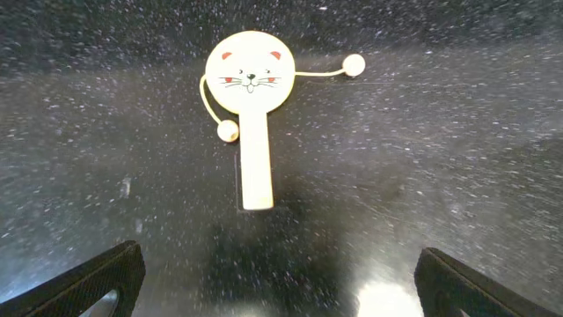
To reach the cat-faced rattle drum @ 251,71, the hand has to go left.
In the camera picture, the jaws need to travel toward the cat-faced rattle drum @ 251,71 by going up.
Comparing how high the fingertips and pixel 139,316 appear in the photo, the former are higher.
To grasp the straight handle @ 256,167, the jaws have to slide left.
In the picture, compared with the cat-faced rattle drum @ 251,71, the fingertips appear lower.
